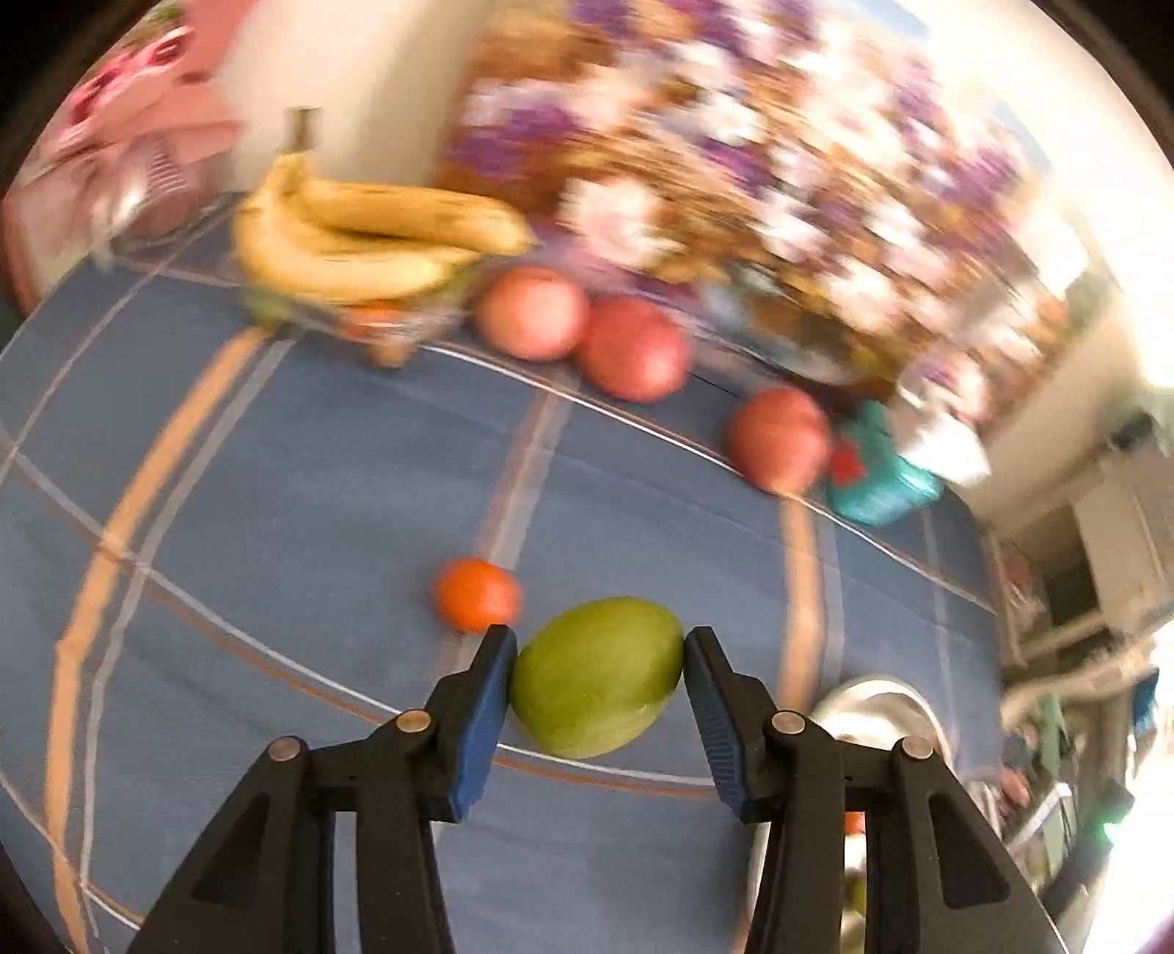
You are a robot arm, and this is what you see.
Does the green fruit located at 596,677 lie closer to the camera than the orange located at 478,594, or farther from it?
closer
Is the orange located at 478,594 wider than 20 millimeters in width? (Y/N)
Y
